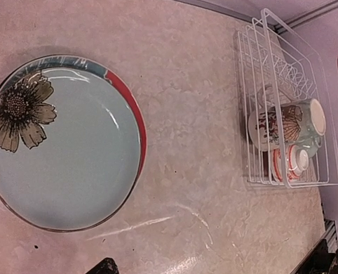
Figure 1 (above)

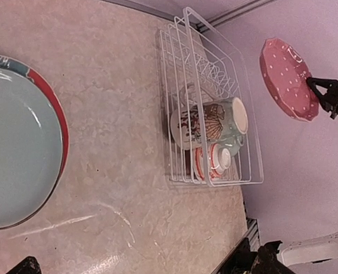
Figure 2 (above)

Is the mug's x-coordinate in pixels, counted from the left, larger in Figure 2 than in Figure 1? no
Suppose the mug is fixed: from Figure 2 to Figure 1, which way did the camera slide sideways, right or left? left
